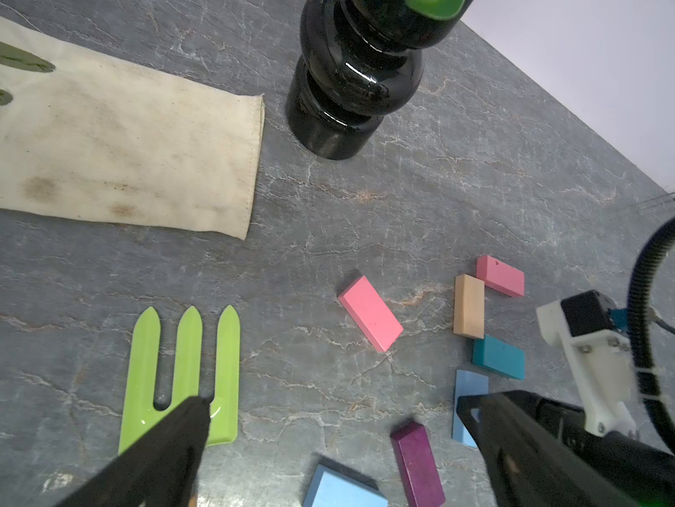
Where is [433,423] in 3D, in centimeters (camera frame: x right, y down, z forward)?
(9.0, 15.0, 27.1)

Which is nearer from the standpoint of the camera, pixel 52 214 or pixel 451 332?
pixel 52 214

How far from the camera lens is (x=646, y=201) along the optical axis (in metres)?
0.562

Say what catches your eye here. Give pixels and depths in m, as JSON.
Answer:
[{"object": "green garden fork", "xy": [187, 374], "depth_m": 0.200}, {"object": "pink block", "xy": [501, 275], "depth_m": 0.329}]

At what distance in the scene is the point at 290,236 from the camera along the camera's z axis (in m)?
0.257

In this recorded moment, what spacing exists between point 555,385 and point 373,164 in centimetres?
33.0

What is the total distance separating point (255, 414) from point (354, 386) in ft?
0.275

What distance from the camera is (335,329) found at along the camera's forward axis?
0.253 metres

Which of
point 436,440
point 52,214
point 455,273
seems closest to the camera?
point 52,214

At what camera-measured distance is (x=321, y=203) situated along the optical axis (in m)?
0.276

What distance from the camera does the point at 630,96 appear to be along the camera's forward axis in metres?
0.484

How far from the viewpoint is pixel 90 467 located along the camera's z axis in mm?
174

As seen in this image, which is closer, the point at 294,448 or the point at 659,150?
the point at 294,448

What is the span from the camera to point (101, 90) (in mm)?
216

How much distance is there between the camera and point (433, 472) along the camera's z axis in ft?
0.809

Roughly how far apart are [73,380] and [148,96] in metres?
0.203

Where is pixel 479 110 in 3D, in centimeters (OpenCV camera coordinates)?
(20.7, -19.5, 41.1)

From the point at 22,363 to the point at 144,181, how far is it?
0.422 feet
